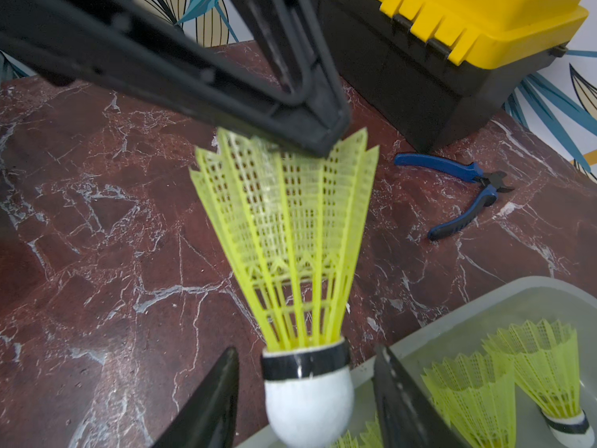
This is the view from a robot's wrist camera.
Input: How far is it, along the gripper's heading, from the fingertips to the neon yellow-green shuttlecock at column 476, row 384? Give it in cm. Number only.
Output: 5.8
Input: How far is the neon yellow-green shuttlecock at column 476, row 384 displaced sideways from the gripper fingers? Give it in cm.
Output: 12.3 to the right
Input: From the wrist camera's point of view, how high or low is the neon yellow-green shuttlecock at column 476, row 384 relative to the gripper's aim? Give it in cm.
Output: 10.6 down
